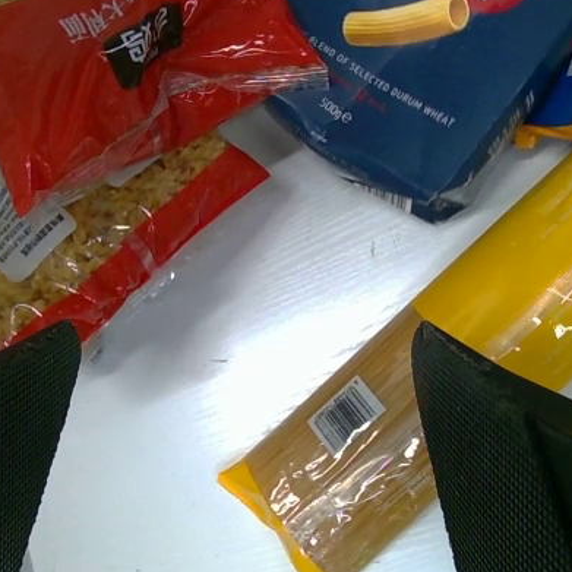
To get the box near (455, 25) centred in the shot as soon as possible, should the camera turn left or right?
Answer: right
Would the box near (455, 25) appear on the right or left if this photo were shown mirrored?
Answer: left
